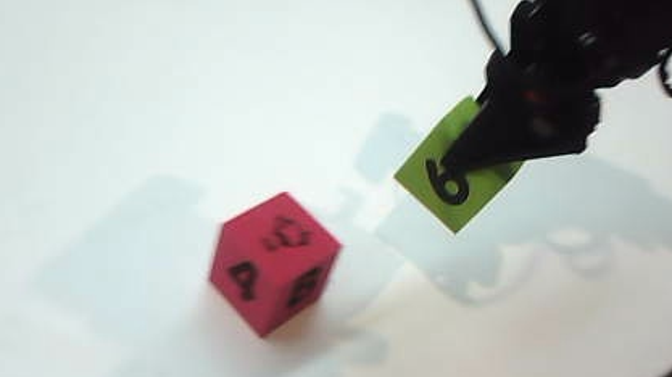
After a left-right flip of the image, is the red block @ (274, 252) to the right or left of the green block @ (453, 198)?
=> right
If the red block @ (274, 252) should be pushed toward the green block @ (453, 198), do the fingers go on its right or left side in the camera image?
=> left
